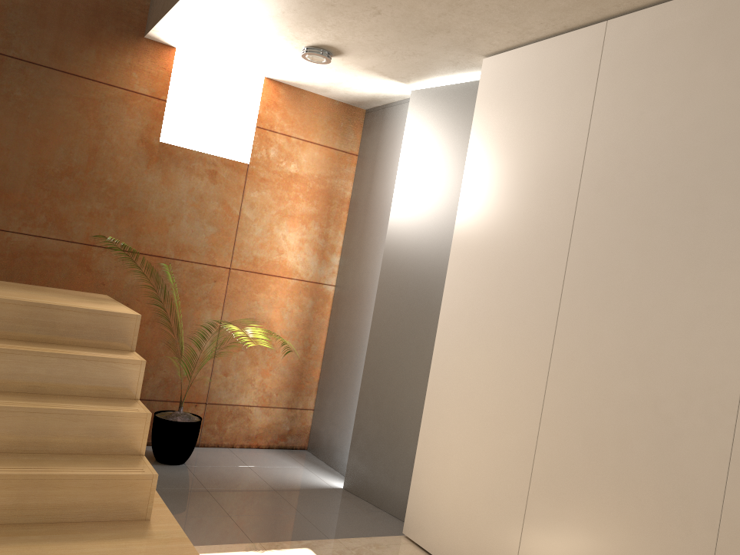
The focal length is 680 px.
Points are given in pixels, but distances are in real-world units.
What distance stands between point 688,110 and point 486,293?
1.19 meters

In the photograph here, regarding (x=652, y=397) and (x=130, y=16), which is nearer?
(x=652, y=397)

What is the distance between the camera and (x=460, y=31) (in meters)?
3.24

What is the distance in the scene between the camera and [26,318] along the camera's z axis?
3.07 metres

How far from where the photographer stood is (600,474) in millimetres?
2510

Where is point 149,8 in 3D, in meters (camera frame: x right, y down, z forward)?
(-1.36, -1.65, 4.18)

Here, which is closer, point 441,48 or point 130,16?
point 441,48

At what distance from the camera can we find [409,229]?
13.3ft

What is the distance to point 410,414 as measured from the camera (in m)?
3.85

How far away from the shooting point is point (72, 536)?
94.8 inches

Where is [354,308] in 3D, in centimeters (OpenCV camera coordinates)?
(-11, 22, 469)

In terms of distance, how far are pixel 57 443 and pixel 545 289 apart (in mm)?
2085

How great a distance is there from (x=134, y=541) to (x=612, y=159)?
2306 mm

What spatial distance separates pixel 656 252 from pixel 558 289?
473 mm

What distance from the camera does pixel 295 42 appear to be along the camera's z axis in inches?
150

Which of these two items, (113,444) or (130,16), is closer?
(113,444)

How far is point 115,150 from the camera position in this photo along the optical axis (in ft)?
13.6

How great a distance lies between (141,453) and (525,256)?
1.86 metres

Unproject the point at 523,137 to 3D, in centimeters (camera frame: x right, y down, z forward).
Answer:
(71, -65, 315)

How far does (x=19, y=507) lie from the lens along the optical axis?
2.43 metres

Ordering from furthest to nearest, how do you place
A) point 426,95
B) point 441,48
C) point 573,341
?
point 426,95 → point 441,48 → point 573,341

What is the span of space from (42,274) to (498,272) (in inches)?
105

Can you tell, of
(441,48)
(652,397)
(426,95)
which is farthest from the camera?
(426,95)
